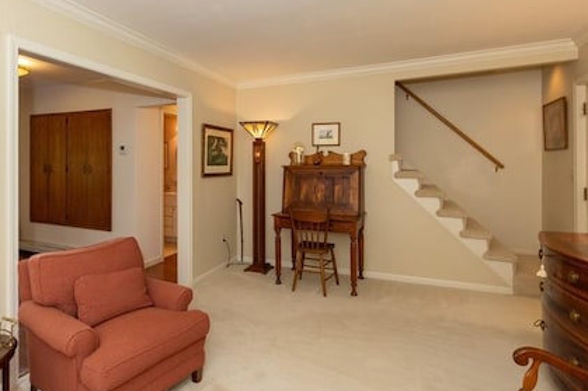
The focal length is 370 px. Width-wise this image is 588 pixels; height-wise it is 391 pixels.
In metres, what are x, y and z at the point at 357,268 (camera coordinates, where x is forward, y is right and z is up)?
(4.37, 0.65, -0.80)

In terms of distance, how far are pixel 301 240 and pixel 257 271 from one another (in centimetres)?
78

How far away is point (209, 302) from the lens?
363cm

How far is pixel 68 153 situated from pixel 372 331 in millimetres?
4645

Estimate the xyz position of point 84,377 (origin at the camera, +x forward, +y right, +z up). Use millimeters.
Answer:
(1641, -986, -853)

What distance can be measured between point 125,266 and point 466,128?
4713 mm

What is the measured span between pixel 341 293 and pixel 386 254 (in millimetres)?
884

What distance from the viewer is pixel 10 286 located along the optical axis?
78.6 inches

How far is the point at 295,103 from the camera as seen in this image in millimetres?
4783

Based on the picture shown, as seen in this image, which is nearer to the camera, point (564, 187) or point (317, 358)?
point (317, 358)

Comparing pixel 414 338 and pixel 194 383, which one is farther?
pixel 414 338

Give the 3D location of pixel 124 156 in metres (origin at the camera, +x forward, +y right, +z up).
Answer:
(4.65, -2.32, 0.53)

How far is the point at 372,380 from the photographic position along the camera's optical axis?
2.50 metres

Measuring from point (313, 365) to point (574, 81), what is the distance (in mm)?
3645

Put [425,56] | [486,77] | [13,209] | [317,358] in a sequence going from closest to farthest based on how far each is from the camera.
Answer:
[13,209] < [317,358] < [425,56] < [486,77]

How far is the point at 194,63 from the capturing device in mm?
3857

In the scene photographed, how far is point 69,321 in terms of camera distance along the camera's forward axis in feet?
5.75

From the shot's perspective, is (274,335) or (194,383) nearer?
(194,383)

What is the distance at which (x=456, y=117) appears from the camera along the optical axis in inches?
210

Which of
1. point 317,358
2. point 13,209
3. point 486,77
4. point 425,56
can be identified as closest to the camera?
point 13,209

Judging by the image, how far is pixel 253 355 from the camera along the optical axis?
2.68 metres

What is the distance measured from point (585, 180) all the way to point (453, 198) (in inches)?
62.1

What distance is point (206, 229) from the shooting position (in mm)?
4371
